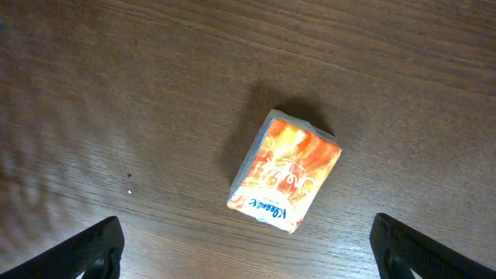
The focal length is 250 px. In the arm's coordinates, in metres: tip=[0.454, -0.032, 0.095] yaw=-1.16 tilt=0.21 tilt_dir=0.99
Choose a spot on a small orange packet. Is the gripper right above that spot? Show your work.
Small orange packet: pixel (291, 158)
Going straight down, the gripper lands at: (260, 160)
Gap right in the image ≈ 0.020 m
Gap up in the image ≈ 0.002 m
Image right, in the arm's axes = (cos(yaw), sin(yaw)) = (cos(-1.16), sin(-1.16)) = (0.399, -0.917)
Image up, in the arm's axes = (-sin(yaw), cos(yaw)) = (0.917, 0.399)
Move = gap right × image right + gap up × image up = 0.020 × (0.399, -0.917) + 0.002 × (0.917, 0.399) = (0.010, -0.018) m
Target = tip + move = (0.454, -0.032) + (0.010, -0.018) = (0.464, -0.050) m
Length of the move = √(0.010² + (-0.018)²) = 0.021 m
Lined up (within 0.02 m)? 0.021 ≥ 0.02, so no
